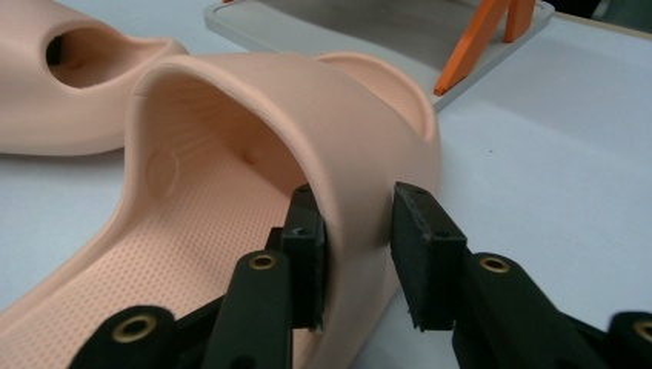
What's the depth to the spot at (189, 302) (centimeters)?
Maybe 11.9 cm.
The spot at (643, 146) is how far from the camera (centimeters)?
The camera is 20.1 cm from the spot at (643, 146).
Please estimate how far the spot at (605, 209) lies from the spot at (189, 302). Measure in centimeters.
roughly 19.9 cm
Please identify which of the spot at (543, 217) and the spot at (128, 33) is nearest the camera.
Going with the spot at (543, 217).
Is the spot at (97, 163) nearer than 9 cm to the camera or not?
nope
How long would a straight line from the spot at (128, 33) to the spot at (543, 217) be (centimeters)?
It's about 36.3 cm.
Is the spot at (605, 209) less than 30 cm out from the lens?
yep
